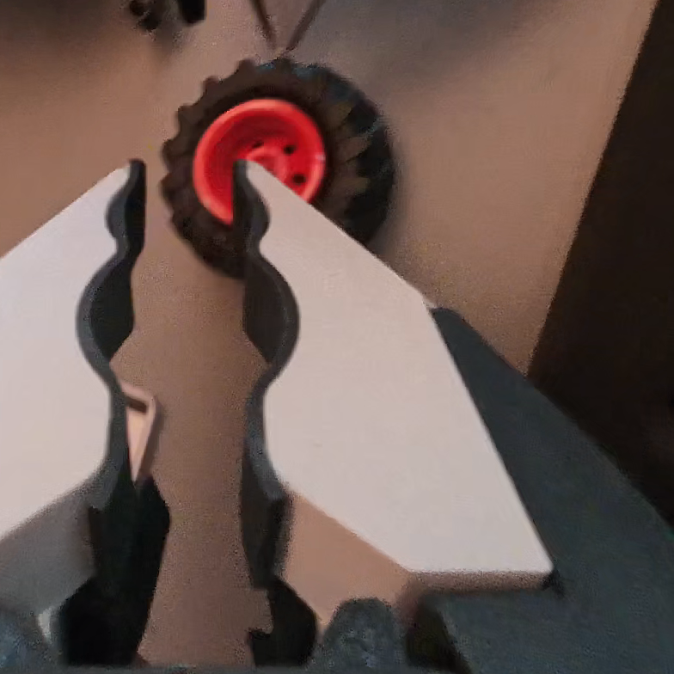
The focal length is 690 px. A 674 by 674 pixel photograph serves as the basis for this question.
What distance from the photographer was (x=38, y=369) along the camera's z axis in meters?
0.080

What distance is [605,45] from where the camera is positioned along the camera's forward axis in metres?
0.164

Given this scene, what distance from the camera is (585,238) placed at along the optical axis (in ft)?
0.513

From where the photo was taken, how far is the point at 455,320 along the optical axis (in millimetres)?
98
